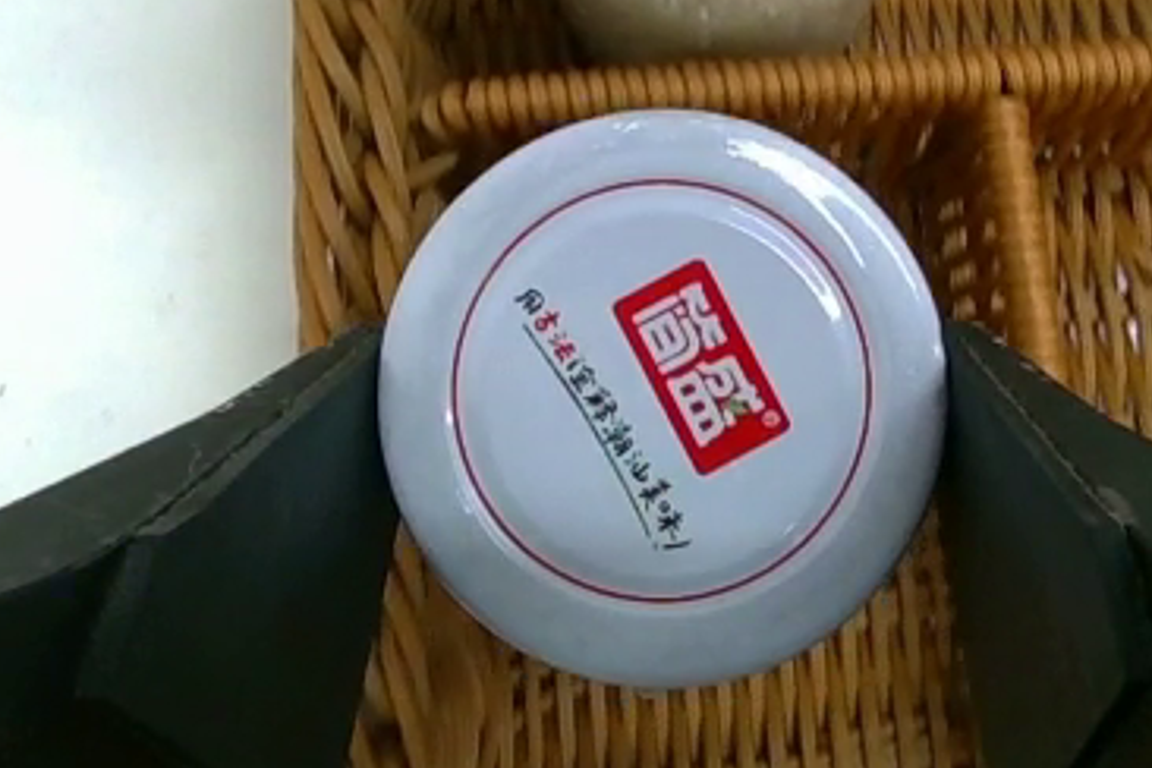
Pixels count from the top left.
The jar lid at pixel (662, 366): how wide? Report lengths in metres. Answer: 0.060 metres.
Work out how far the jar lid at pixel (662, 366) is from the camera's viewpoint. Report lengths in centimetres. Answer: 13.1 centimetres.
